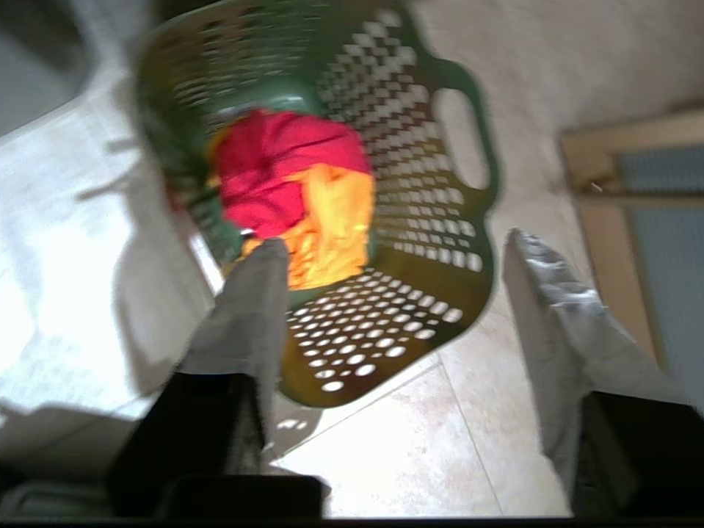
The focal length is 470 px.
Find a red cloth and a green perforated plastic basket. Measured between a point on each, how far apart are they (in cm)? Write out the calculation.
Red cloth: pixel (276, 143), depth ≈ 61.8 cm
Green perforated plastic basket: pixel (256, 62), depth ≈ 53.2 cm
Offset in the image plane ≈ 7.1 cm
Depth offset = 61.8 − 53.2 = 8.6 cm
Straight-line distance = √(offset in the image plane² + depth offset²) = √(7.1² + 8.6²) = 11.2 cm
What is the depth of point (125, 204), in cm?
65.8
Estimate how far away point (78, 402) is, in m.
0.66
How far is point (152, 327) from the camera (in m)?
0.68
